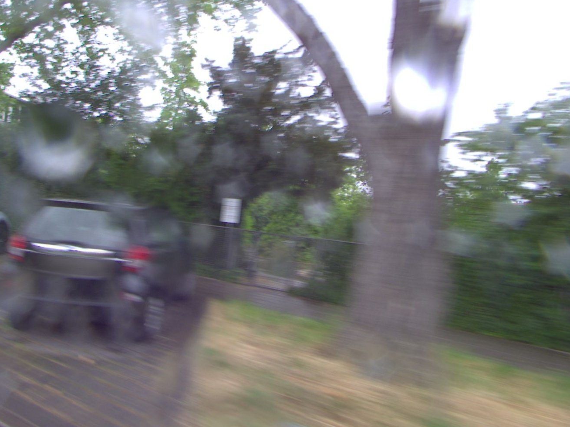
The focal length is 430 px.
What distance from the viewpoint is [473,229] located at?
920 cm

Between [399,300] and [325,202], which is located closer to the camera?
[399,300]

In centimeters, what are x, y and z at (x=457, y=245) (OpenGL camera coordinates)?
(309, -57, -800)

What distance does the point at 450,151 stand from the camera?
4.18 m

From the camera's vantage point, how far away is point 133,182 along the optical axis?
39.4ft

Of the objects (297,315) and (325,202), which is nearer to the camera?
(297,315)

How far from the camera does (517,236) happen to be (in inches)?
304

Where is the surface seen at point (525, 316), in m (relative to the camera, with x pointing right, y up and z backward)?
(4.02, -1.68, -7.47)

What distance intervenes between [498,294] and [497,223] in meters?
1.25

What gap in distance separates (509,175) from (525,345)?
554cm

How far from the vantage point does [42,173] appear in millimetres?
14353

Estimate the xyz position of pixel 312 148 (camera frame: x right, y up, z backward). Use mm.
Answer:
(582, 1368, -9580)

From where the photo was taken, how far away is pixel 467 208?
9937mm

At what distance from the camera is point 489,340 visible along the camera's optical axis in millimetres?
7359

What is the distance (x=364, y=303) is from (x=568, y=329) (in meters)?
4.69

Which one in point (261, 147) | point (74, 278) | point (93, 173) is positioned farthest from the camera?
point (93, 173)

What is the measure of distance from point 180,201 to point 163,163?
1198 mm

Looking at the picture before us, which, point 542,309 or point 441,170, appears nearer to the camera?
point 441,170

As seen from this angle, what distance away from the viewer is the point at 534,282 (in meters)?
7.36

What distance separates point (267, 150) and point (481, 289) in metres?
5.28

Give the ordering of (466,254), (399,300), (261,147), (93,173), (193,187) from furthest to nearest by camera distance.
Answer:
1. (93,173)
2. (193,187)
3. (261,147)
4. (466,254)
5. (399,300)

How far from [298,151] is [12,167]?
38.1 ft

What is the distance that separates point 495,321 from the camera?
25.1ft
